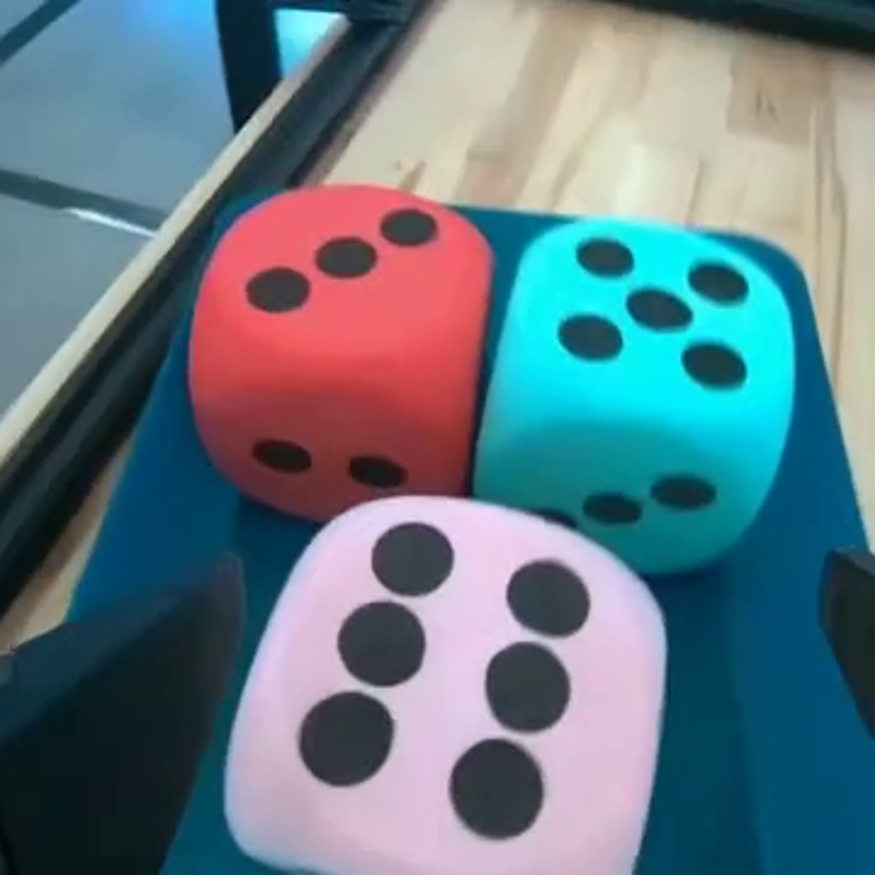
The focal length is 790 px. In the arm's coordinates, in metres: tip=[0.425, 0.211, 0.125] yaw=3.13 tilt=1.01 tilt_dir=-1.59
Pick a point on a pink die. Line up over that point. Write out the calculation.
Pink die: pixel (448, 730)
Spot straight below the gripper: (520, 708)
Error right in the image ≈ -0.014 m
Error up in the image ≈ -0.004 m
Image right, in the arm's axes = (cos(yaw), sin(yaw)) = (cos(3.13), sin(3.13)) = (-1.000, 0.012)
Image up, in the arm's axes = (-sin(yaw), cos(yaw)) = (-0.012, -1.000)
Move = error right × image right + error up × image up = -0.014 × (-1.000, 0.012) + (-0.004) × (-0.012, -1.000) = (0.014, 0.004) m
Goal = tip + move = (0.425, 0.211) + (0.014, 0.004) = (0.439, 0.215) m
Length of the move = √(0.014² + 0.004²) = 0.015 m
Lined up to begin with (within 0.02 m)? 0.015 < 0.02, so yes
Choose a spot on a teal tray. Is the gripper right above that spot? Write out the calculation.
Teal tray: pixel (776, 803)
Spot straight below the gripper: (520, 708)
Error right in the image ≈ 0.076 m
Error up in the image ≈ 0.002 m
Image right, in the arm's axes = (cos(yaw), sin(yaw)) = (cos(3.13), sin(3.13)) = (-1.000, 0.012)
Image up, in the arm's axes = (-sin(yaw), cos(yaw)) = (-0.012, -1.000)
Move = error right × image right + error up × image up = 0.076 × (-1.000, 0.012) + 0.002 × (-0.012, -1.000) = (-0.076, -0.001) m
Goal = tip + move = (0.425, 0.211) + (-0.076, -0.001) = (0.349, 0.210) m
Length of the move = √((-0.076)² + (-0.001)²) = 0.076 m
Lined up (within 0.02 m)? 0.076 ≥ 0.02, so no
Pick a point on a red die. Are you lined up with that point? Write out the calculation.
Red die: pixel (339, 317)
Spot straight below the gripper: (520, 708)
Error right in the image ≈ -0.044 m
Error up in the image ≈ 0.098 m
Image right, in the arm's axes = (cos(yaw), sin(yaw)) = (cos(3.13), sin(3.13)) = (-1.000, 0.012)
Image up, in the arm's axes = (-sin(yaw), cos(yaw)) = (-0.012, -1.000)
Move = error right × image right + error up × image up = -0.044 × (-1.000, 0.012) + 0.098 × (-0.012, -1.000) = (0.043, -0.099) m
Goal = tip + move = (0.425, 0.211) + (0.043, -0.099) = (0.468, 0.112) m
Length of the move = √(0.043² + (-0.099)²) = 0.108 m
Lined up (within 0.02 m)? 0.108 ≥ 0.02, so no
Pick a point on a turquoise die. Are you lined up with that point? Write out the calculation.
Turquoise die: pixel (642, 385)
Spot straight below the gripper: (520, 708)
Error right in the image ≈ 0.033 m
Error up in the image ≈ 0.081 m
Image right, in the arm's axes = (cos(yaw), sin(yaw)) = (cos(3.13), sin(3.13)) = (-1.000, 0.012)
Image up, in the arm's axes = (-sin(yaw), cos(yaw)) = (-0.012, -1.000)
Move = error right × image right + error up × image up = 0.033 × (-1.000, 0.012) + 0.081 × (-0.012, -1.000) = (-0.034, -0.081) m
Goal = tip + move = (0.425, 0.211) + (-0.034, -0.081) = (0.391, 0.130) m
Length of the move = √((-0.034)² + (-0.081)²) = 0.088 m
Lined up (within 0.02 m)? 0.088 ≥ 0.02, so no
